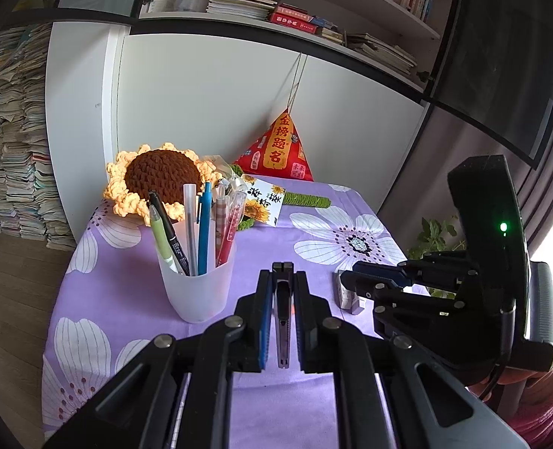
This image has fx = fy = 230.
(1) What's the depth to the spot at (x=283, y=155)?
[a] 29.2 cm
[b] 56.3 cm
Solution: [b] 56.3 cm
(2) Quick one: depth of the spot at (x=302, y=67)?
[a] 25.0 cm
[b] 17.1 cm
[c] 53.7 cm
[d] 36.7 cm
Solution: [c] 53.7 cm
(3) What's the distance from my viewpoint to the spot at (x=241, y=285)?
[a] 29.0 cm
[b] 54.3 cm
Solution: [a] 29.0 cm
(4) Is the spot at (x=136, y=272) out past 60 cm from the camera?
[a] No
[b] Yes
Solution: [a] No
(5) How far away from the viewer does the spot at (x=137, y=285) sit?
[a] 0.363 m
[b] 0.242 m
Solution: [b] 0.242 m
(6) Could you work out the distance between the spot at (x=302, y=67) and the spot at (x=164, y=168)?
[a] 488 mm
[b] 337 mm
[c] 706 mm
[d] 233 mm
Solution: [a] 488 mm
